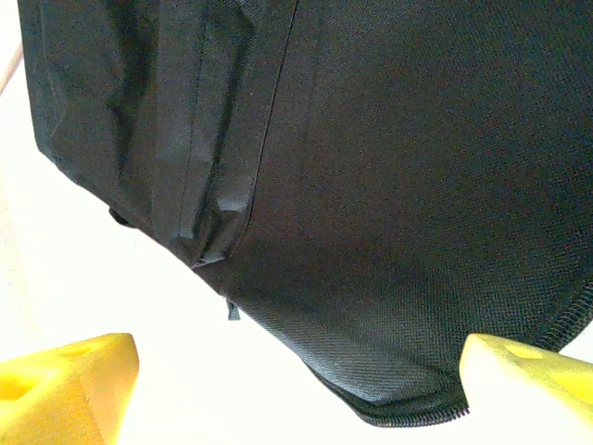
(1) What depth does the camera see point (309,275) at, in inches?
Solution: Point (309,275) lies at roughly 8 in from the camera.
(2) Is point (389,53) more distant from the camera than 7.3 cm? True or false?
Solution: True.
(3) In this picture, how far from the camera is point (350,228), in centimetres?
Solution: From the viewpoint of this photo, point (350,228) is 18 cm away.
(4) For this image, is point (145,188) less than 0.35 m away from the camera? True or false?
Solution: True.
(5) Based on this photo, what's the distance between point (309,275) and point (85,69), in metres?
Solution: The segment joining point (309,275) and point (85,69) has a length of 0.22 m.
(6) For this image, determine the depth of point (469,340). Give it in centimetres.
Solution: The distance from the camera to point (469,340) is 9 cm.
